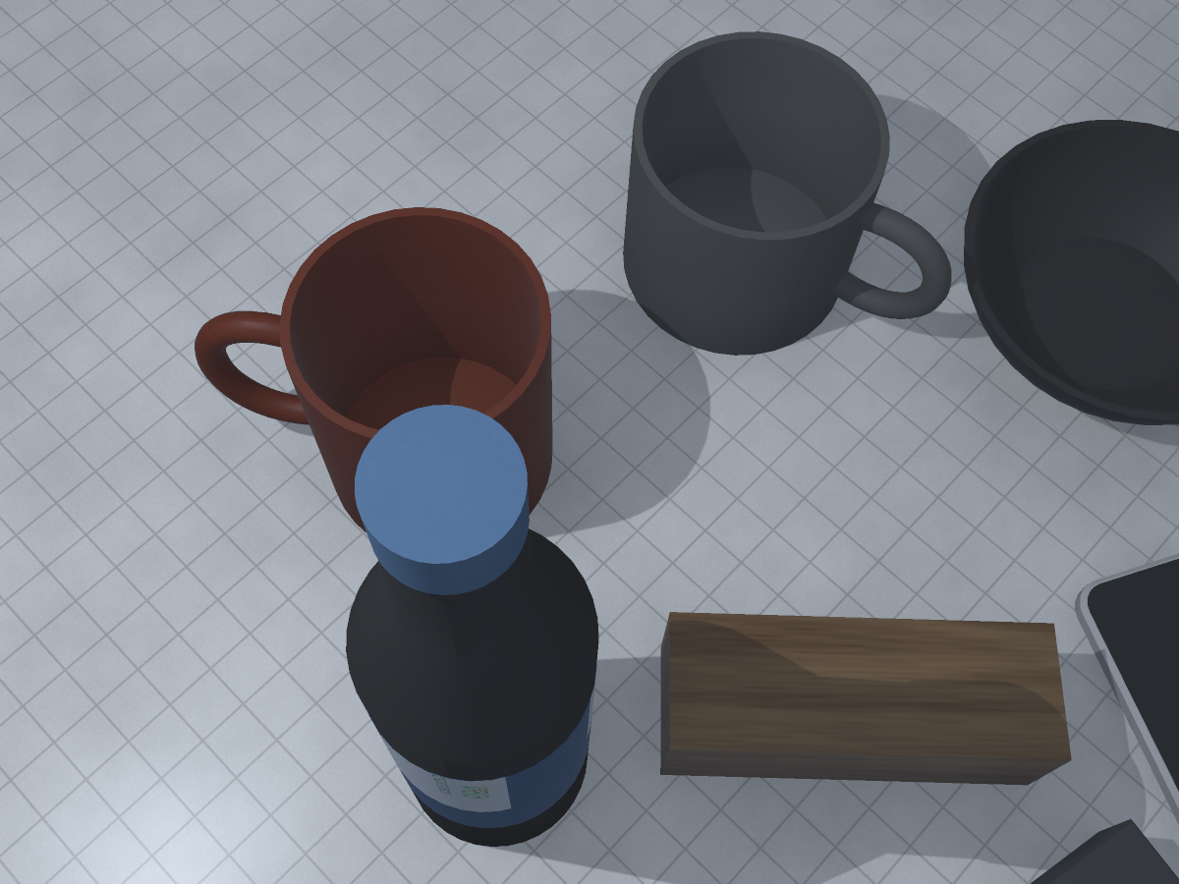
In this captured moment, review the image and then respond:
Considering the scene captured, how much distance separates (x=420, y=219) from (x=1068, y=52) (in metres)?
0.318

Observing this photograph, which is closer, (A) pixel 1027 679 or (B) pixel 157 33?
(A) pixel 1027 679

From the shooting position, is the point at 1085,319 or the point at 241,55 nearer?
the point at 1085,319

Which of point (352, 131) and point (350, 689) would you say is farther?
point (352, 131)

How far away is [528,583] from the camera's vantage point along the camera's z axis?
0.866 feet

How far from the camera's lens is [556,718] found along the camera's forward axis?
30.3 centimetres

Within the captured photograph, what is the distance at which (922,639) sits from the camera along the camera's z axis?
1.366 feet

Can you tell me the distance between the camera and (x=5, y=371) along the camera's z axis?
0.495m

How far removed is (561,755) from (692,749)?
0.242 ft

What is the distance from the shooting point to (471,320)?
468mm

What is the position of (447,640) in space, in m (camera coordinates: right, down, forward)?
(-0.028, 0.040, 0.264)

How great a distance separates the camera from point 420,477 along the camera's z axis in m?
0.230

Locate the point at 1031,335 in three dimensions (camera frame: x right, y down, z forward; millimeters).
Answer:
(169, -41, 506)

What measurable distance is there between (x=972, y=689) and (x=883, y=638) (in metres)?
0.030

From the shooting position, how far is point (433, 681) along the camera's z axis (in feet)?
0.920

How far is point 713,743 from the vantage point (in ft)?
1.317

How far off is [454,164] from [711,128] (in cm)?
10.6

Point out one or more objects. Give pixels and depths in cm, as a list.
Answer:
- mug [761, 171]: 53.5 cm
- bowl [1084, 266]: 52.0 cm
